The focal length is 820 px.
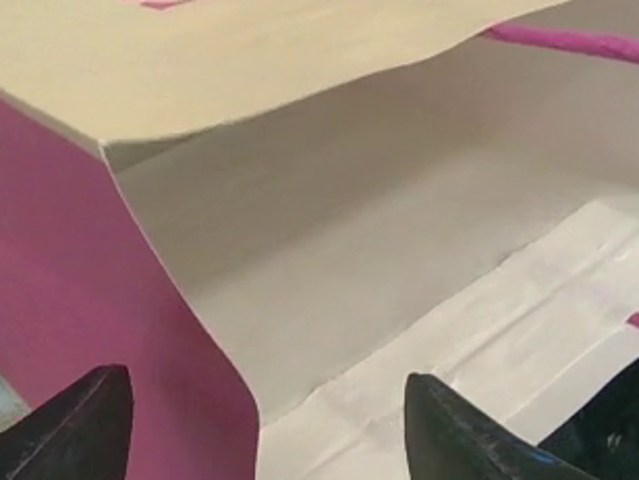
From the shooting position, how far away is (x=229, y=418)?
12.6 cm

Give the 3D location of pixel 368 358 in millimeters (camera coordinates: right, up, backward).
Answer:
(13, -33, -226)

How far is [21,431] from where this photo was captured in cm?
10.5

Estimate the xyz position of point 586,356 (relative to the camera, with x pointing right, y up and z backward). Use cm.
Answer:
(7.2, -3.2, -22.2)

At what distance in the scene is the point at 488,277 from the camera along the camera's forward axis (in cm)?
25.0

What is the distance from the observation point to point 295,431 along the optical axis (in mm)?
204

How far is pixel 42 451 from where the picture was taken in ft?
0.317

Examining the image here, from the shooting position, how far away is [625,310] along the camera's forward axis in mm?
233

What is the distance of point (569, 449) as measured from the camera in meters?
0.500

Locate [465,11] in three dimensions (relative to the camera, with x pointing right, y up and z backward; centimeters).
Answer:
(2.4, 3.8, -13.9)

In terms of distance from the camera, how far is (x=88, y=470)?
0.115 m

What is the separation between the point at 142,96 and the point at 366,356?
0.415 feet

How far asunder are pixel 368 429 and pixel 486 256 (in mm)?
81

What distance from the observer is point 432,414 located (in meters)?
0.123
